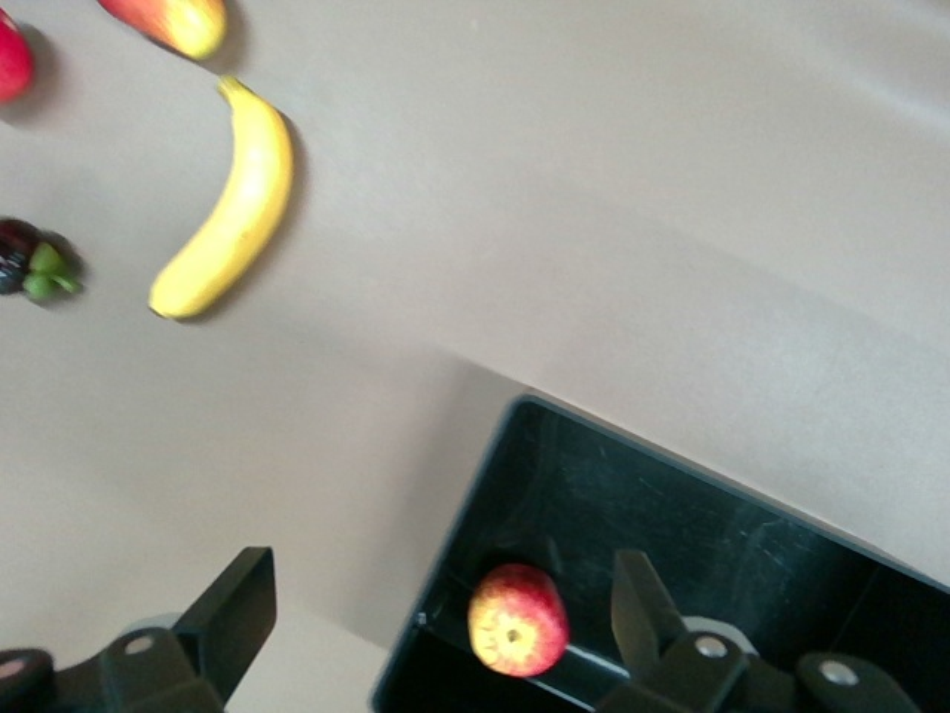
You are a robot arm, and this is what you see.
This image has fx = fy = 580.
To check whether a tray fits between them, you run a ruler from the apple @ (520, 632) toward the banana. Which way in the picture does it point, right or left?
left
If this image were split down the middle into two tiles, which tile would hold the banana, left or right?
left
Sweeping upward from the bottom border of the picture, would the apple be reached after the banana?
no
